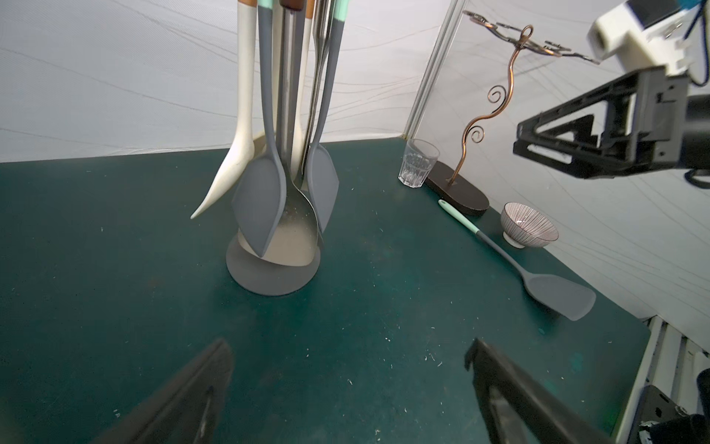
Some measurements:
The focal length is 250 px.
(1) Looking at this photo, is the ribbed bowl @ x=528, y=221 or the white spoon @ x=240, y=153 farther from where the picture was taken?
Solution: the ribbed bowl
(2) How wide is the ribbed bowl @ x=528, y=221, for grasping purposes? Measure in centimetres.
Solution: 11.7cm
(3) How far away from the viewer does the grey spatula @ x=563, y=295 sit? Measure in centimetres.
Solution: 42.6cm
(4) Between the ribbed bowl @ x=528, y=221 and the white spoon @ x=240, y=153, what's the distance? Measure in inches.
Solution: 23.5in
